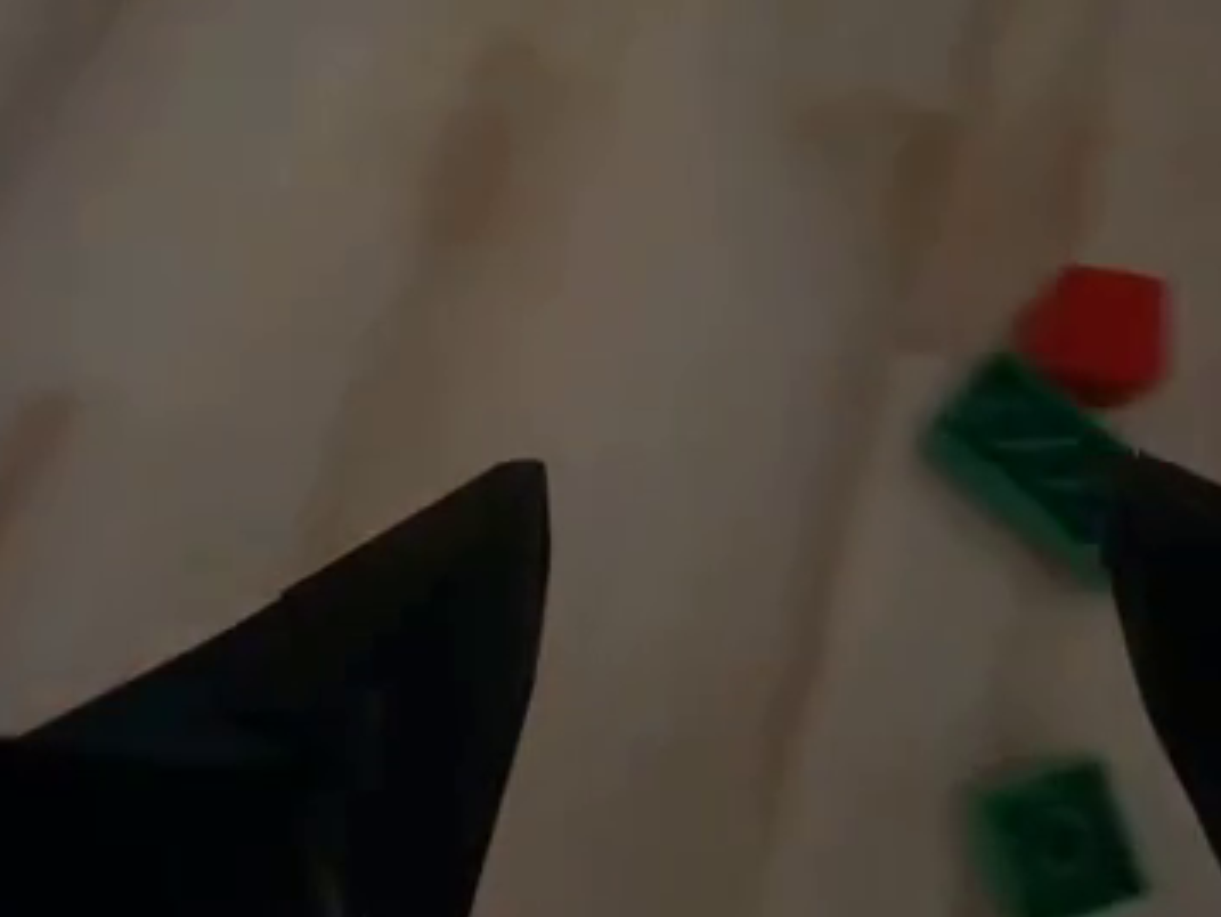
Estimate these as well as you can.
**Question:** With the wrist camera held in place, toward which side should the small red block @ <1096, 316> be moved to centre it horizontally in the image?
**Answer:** Left

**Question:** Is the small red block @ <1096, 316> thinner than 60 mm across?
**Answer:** Yes

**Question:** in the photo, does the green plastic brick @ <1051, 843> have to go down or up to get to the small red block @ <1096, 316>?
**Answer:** Up

